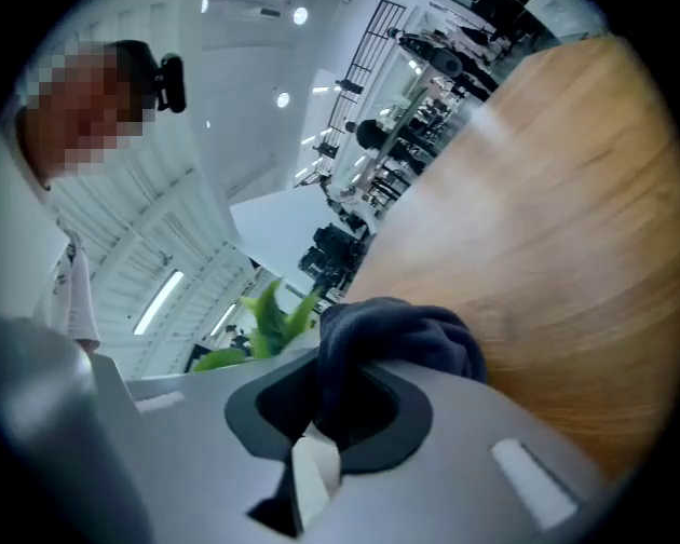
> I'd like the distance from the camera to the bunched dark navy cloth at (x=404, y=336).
approximately 0.08 m
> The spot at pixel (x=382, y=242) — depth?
approximately 0.65 m
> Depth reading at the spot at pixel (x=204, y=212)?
approximately 2.05 m
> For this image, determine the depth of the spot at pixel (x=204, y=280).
approximately 2.76 m
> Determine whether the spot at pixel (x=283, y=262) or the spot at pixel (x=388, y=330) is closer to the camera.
the spot at pixel (x=388, y=330)
